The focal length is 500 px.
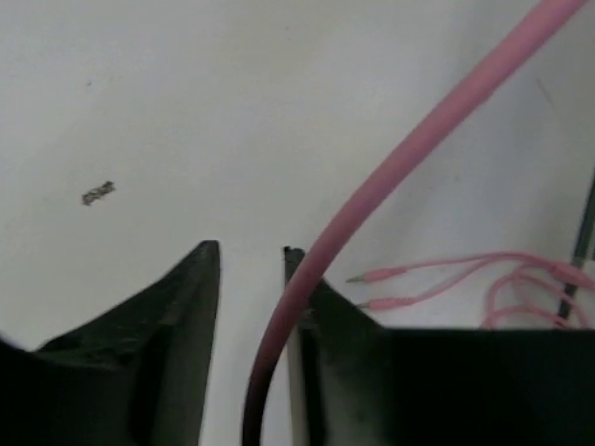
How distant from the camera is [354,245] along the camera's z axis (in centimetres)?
42.6

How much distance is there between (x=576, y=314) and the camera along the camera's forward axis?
1.408ft

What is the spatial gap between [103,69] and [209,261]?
0.389 metres

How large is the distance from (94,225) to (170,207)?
0.063 meters

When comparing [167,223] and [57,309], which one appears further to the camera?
[167,223]

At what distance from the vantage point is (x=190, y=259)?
12.7 centimetres

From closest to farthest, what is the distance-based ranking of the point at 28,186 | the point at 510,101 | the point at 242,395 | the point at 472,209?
the point at 242,395 → the point at 28,186 → the point at 472,209 → the point at 510,101

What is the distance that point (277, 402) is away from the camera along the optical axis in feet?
1.215

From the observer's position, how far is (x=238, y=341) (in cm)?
38.2

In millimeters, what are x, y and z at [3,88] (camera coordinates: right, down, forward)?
(-266, -122, 430)

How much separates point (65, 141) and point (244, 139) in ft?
0.514

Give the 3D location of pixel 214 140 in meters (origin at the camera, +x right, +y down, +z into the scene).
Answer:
(-0.075, -0.074, 0.443)

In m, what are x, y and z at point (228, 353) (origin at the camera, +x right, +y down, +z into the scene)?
(-0.053, 0.098, 0.377)

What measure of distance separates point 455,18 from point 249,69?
240 mm

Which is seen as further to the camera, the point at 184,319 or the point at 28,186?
the point at 28,186

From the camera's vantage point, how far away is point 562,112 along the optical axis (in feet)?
1.695

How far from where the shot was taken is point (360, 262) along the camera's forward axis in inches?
16.58

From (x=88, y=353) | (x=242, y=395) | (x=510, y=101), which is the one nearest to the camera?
(x=88, y=353)

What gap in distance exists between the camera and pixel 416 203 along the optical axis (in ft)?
1.477

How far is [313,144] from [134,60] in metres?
0.189

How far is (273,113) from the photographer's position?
462 mm
